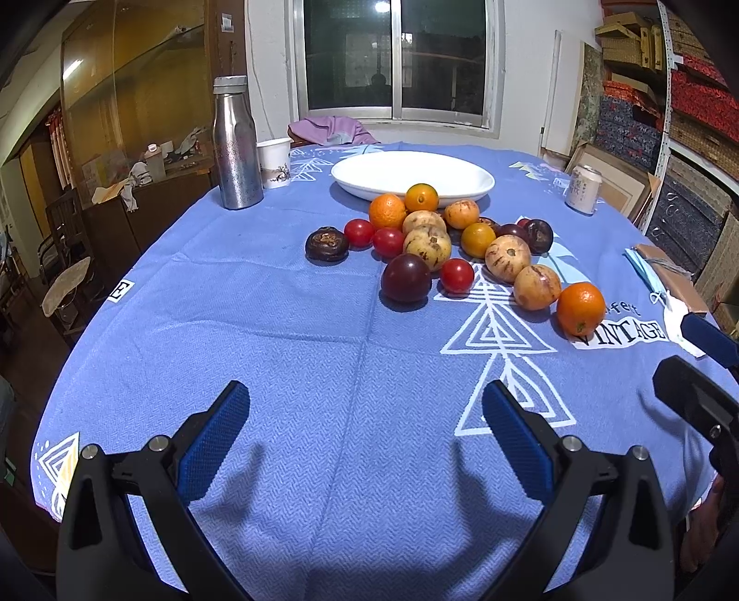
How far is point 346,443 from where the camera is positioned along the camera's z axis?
0.470ft

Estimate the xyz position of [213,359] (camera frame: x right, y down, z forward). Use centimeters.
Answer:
(-11.1, 4.1, 18.4)

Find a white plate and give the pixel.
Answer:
[351, 178]

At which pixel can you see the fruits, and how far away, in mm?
[444,250], 243 mm

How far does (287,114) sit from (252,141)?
123.9cm

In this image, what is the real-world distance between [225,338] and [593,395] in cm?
28.1

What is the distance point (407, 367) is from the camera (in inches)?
7.10

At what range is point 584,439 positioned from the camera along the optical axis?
0.127m

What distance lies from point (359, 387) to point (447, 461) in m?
0.070

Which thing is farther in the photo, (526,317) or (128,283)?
(128,283)

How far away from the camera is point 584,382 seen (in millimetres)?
158

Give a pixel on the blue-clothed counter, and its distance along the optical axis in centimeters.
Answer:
(277, 361), 18.5 centimeters

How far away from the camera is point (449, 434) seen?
0.144 m

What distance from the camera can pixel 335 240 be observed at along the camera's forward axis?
10.74 inches

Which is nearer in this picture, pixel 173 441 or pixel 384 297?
pixel 173 441

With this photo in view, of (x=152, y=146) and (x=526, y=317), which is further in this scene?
(x=152, y=146)

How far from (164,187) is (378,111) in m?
1.205

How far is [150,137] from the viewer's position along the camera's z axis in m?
1.102

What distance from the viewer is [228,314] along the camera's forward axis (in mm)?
219

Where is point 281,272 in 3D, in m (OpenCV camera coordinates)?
(-0.080, -0.031, 0.264)
